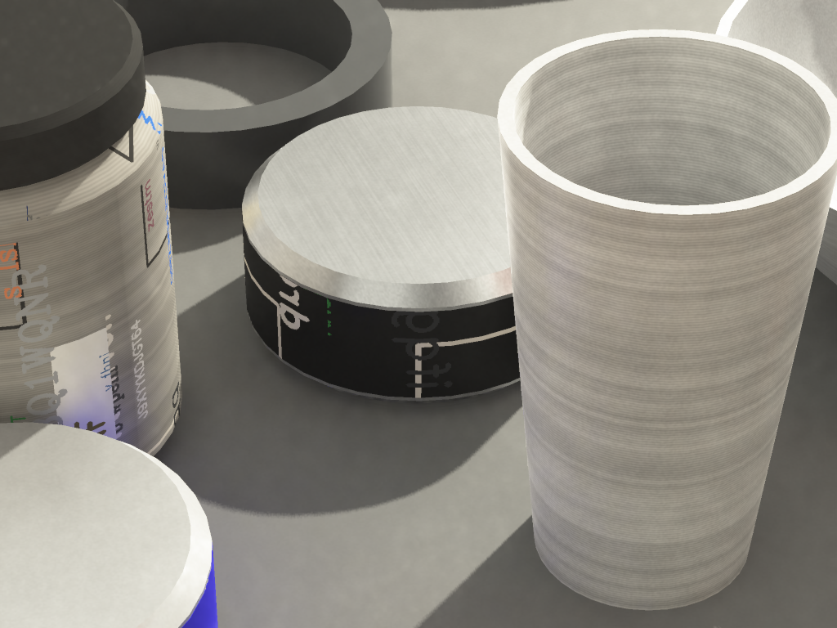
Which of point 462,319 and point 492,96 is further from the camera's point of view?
point 492,96

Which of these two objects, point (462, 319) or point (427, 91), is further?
point (427, 91)

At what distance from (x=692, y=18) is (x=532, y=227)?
0.272m

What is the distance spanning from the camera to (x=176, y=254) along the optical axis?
64.4 cm

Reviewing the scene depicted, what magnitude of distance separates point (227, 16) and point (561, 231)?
0.884 feet

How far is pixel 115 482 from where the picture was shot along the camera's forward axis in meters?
0.518

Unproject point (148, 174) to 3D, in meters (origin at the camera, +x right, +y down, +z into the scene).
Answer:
(-0.057, -0.030, 0.532)

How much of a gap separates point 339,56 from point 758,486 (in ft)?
0.754

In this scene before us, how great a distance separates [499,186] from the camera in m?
0.607

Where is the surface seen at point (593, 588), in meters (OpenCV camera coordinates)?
(0.037, 0.059, 0.538)

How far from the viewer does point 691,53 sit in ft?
1.700

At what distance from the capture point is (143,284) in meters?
0.543

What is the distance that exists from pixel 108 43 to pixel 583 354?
122 mm

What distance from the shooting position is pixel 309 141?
62.3cm

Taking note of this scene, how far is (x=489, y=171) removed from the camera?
612 mm

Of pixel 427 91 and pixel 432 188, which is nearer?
pixel 432 188

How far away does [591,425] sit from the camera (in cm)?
50.7
